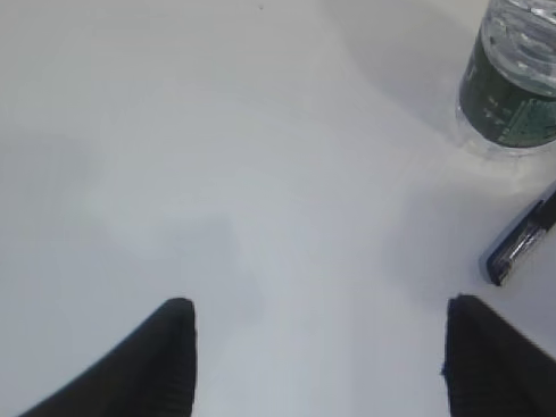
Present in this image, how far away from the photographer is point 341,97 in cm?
32.3

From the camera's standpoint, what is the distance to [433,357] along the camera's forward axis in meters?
0.278

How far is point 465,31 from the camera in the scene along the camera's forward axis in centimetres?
32.4

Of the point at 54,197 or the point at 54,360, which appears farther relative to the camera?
the point at 54,197

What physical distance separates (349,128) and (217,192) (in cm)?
8.3

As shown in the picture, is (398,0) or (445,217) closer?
(445,217)

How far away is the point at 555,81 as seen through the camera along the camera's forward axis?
21.1 centimetres

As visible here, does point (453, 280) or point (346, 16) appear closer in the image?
point (453, 280)

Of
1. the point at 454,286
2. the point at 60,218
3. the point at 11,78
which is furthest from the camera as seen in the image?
the point at 11,78

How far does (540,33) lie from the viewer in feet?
0.645

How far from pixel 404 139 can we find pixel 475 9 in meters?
0.094

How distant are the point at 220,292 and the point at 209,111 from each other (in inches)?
4.21

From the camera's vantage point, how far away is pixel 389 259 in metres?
0.294

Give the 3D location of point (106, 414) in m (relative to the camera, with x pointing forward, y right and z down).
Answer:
(0.079, -0.023, 0.028)

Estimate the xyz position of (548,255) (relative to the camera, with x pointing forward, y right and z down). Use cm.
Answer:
(28.3, 13.9, 2.4)

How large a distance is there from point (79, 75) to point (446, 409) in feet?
0.925

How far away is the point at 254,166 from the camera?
319mm

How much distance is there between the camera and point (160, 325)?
0.105 m

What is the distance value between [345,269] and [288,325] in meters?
0.041

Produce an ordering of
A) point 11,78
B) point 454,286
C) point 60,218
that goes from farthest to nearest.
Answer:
point 11,78, point 60,218, point 454,286

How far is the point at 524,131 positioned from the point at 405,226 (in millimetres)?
78

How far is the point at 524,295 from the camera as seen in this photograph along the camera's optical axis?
11.00 inches

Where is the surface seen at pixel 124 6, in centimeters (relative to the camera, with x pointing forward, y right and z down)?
(36.1, -9.8, -12.9)
